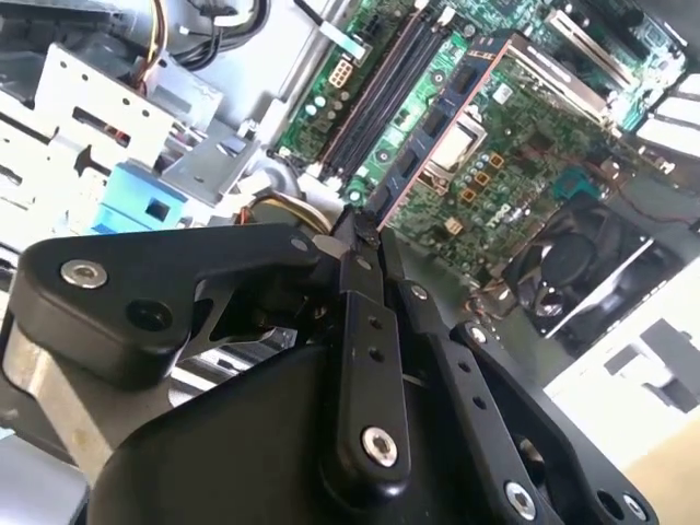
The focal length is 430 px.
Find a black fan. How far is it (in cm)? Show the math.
Pixel: (592, 265)
Opposite edges: (534, 324), (633, 225)
Size in the image = √((633 - 534)² + (324 - 225)²) = 140 px
True size ≈ 9.0 cm
Depth = focal length × true size / size in the image = 430 × 9.0 / 140 = 27.6 cm
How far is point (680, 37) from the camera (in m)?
0.33
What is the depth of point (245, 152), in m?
0.34
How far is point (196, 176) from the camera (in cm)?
25.8
